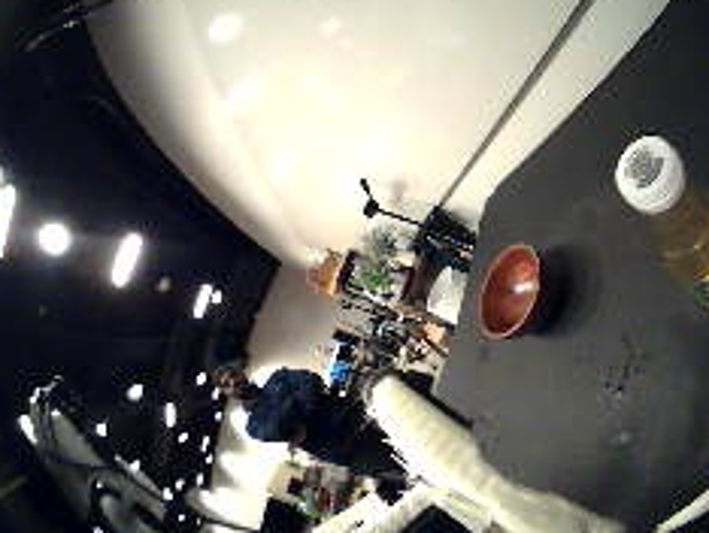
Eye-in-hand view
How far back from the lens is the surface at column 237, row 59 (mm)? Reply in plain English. From the viewpoint of this photo, the surface at column 237, row 59 is 722 millimeters away.
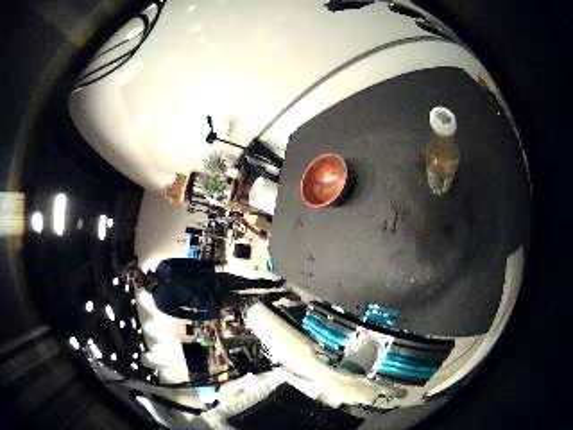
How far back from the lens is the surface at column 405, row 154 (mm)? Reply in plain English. From the viewpoint of this photo, the surface at column 405, row 154 is 305 millimeters away.
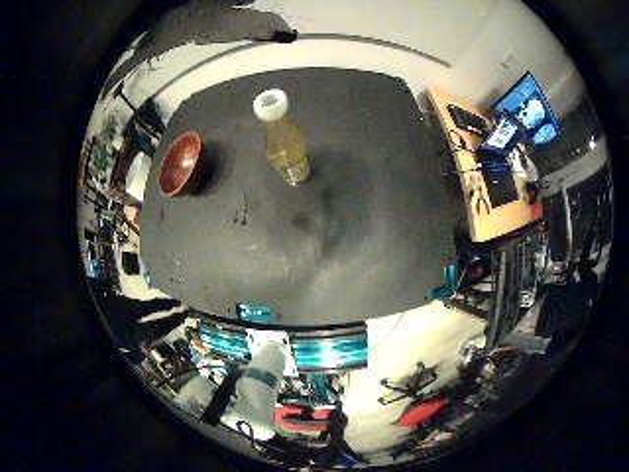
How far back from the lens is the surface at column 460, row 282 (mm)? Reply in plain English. From the viewpoint of this photo, the surface at column 460, row 282 is 951 millimeters away.
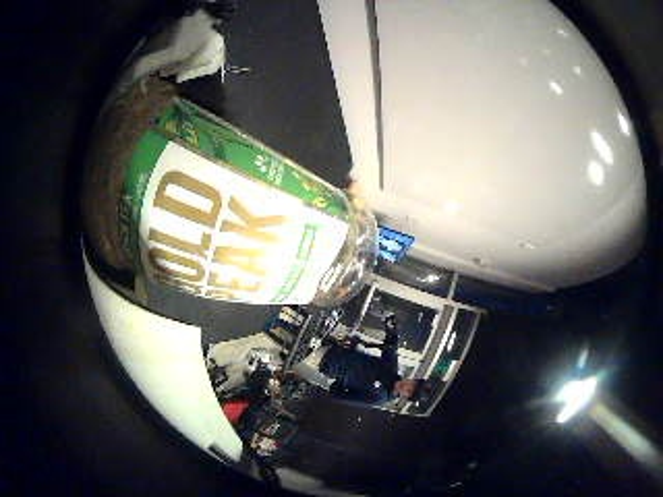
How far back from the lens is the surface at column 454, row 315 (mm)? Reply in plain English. From the viewpoint of this photo, the surface at column 454, row 315 is 1620 millimeters away.
